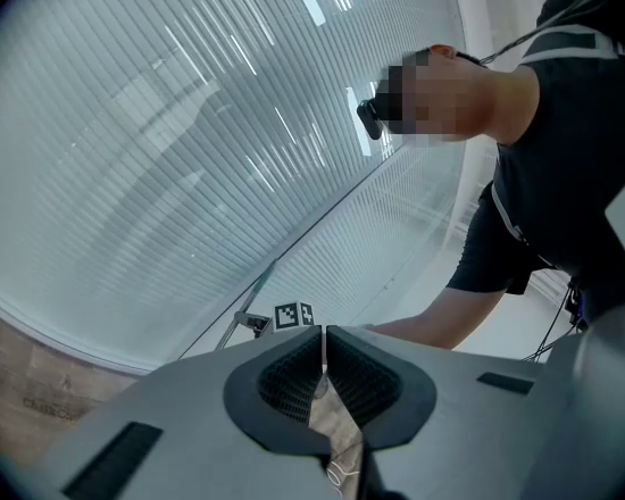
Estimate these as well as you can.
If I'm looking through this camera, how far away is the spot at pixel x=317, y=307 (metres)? 0.876 m from the camera.
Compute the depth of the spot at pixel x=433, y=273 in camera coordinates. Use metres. Looks like 2.218 m.
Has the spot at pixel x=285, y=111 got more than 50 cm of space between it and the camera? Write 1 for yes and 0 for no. 0
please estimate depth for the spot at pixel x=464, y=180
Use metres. About 1.356 m from the camera.
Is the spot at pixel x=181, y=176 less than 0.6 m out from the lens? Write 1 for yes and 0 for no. 1
